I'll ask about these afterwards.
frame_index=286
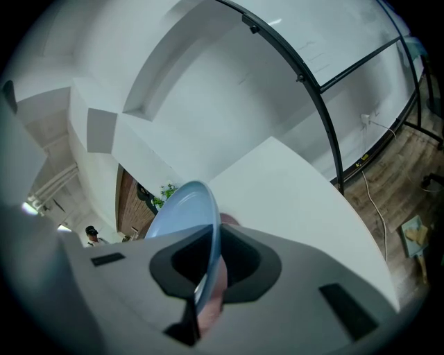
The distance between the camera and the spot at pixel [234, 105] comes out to 520 mm.
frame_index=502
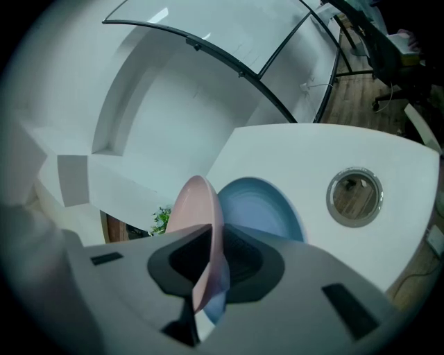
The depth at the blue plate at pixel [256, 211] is 163 mm.
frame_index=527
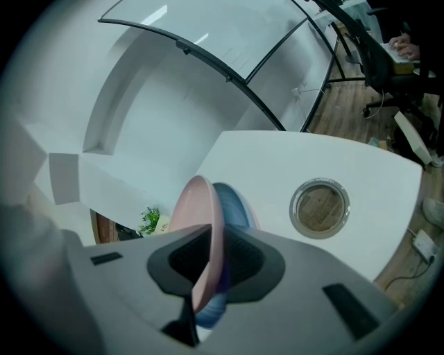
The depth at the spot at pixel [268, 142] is 204 mm.
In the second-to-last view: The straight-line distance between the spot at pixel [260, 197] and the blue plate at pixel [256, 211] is 25 mm.
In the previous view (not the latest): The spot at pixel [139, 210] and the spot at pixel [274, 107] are 1204 mm apart.
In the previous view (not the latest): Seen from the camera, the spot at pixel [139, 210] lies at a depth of 572 mm.
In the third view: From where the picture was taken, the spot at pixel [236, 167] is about 266 mm away.
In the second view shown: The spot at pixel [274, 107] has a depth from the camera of 662 mm.
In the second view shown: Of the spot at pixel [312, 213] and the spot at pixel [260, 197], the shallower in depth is the spot at pixel [312, 213].
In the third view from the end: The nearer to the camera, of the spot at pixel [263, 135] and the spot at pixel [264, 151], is the spot at pixel [264, 151].
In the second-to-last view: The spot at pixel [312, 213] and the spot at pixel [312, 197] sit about 20 mm from each other.
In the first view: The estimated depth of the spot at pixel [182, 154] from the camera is 728 mm.
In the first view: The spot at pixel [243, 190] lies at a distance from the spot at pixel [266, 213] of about 114 mm.
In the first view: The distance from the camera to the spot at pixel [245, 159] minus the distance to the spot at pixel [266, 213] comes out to 261 mm.
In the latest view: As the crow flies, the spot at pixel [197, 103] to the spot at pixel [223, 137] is 334 mm.
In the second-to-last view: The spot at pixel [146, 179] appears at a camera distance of 679 mm.
